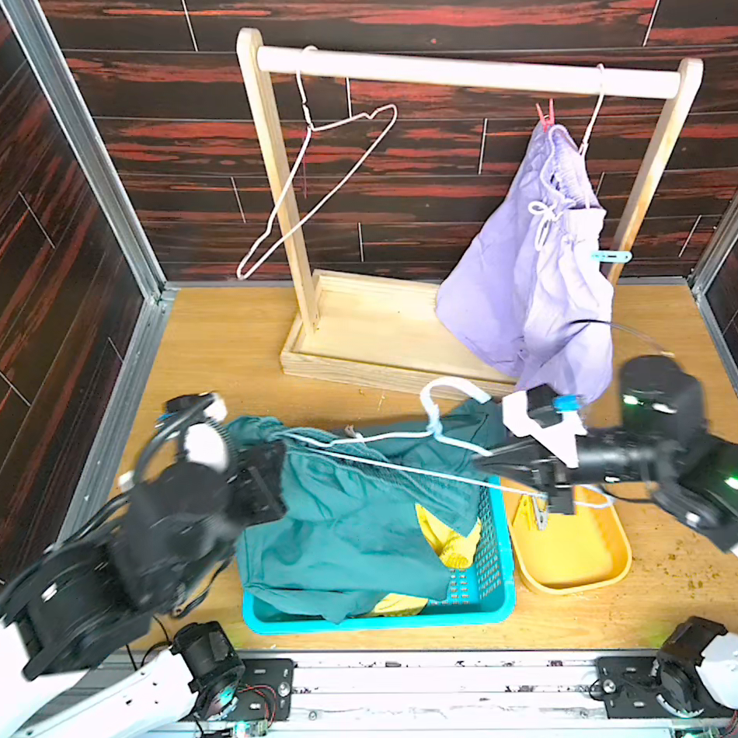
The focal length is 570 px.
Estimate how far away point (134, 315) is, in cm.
121.6
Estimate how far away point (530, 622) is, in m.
0.81
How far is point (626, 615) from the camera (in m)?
0.81
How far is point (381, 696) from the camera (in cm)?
76.1
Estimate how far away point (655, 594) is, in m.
0.83
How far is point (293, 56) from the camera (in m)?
0.69
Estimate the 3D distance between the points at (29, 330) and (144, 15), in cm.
49.7
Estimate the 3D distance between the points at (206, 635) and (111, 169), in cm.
80.7
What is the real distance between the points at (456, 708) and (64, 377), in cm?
78.1
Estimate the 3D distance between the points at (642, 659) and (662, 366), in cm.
48.7
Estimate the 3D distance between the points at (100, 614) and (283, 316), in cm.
78.4
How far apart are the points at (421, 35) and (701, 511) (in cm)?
73.3
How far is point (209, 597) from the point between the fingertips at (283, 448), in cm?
17.5
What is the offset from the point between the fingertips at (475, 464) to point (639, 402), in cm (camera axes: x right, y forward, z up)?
13.0, -11.4, 7.9
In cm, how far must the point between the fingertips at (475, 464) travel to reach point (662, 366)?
21.5
